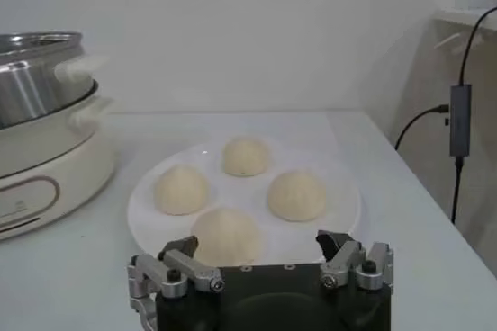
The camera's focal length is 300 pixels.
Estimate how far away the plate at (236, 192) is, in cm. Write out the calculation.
Real size ≈ 31.4 cm
Edge pixels: (134, 188), (360, 210)
Size in the image = sqrt((360 - 134)^2 + (210 - 188)^2) = 227 px
Distance = focal length * real size / size in the image = 300 * 31.4 / 227 = 41.5 cm
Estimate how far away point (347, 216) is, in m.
0.372
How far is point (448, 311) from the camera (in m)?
0.272
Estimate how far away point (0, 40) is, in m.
0.500
